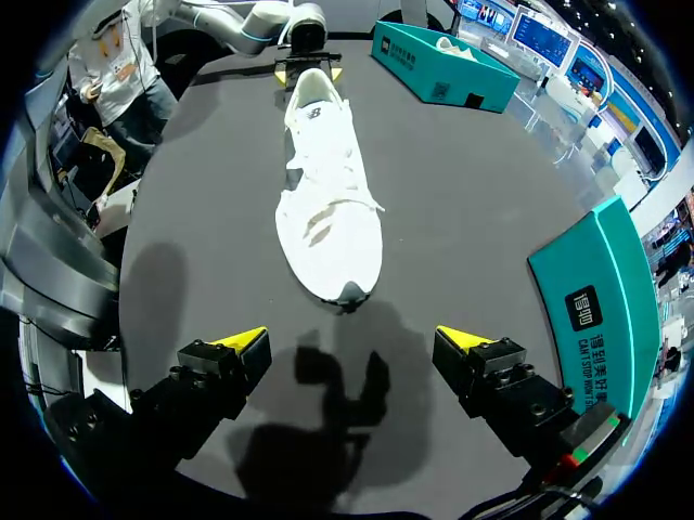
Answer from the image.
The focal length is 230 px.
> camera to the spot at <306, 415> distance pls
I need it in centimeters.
18.5 cm
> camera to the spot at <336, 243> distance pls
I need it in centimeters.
19.4 cm
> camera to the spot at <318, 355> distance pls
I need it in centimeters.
21.3 cm
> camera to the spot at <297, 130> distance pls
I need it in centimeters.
23.3 cm
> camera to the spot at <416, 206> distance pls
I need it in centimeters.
29.8 cm
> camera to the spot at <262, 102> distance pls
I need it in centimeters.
39.5 cm
